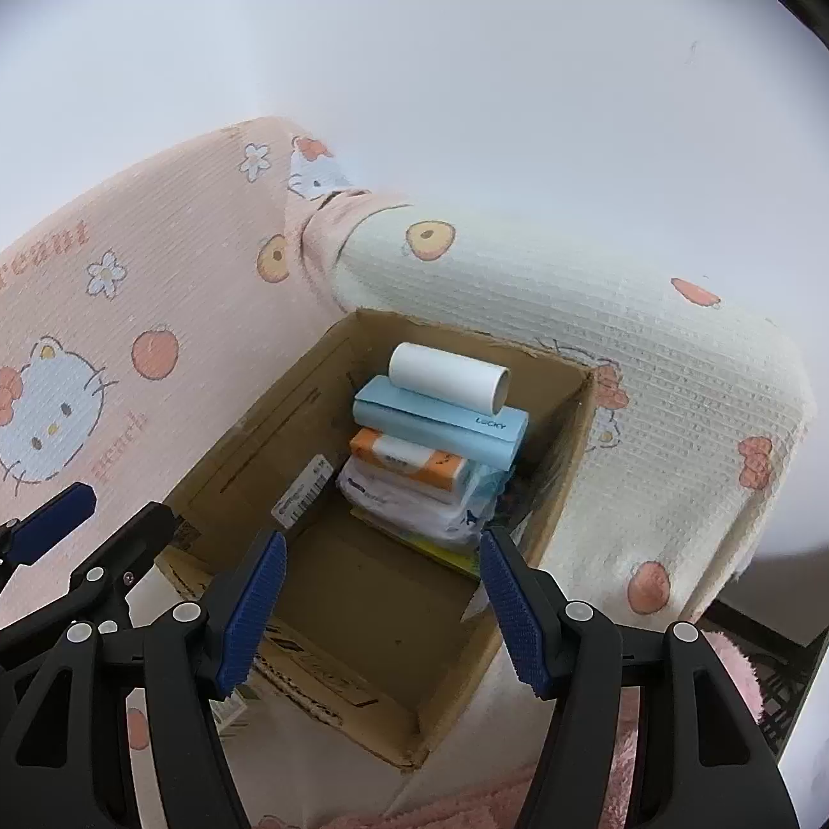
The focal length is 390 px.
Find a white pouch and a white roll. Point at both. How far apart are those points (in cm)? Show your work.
White pouch: at (410, 504), depth ≈ 37.7 cm
White roll: at (449, 377), depth ≈ 32.9 cm
Offset across the image ≈ 12.1 cm
Depth offset = 37.7 - 32.9 = 4.8 cm
Total distance = sqrt(offset across the image^2 + depth offset^2) = sqrt(12.1^2 + 4.8^2) = 13.0 cm
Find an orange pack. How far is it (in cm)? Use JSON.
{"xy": [410, 463], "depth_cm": 35.3}
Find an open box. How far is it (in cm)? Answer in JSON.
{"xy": [226, 472], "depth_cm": 31.9}
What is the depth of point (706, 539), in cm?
28.4
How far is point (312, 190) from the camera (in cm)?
46.9
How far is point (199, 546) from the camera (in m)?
0.312
